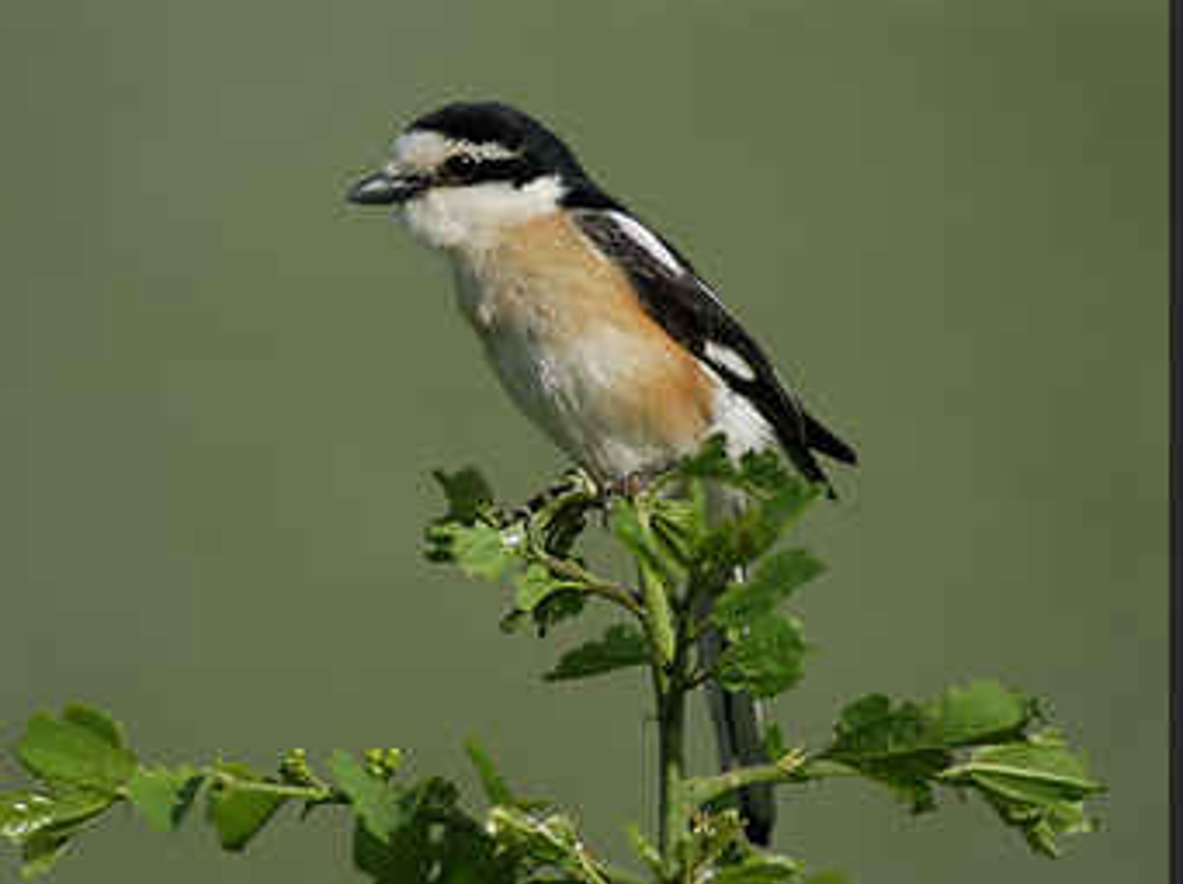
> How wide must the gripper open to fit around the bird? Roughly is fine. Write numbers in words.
four centimetres
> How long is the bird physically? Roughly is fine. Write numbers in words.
sixteen centimetres
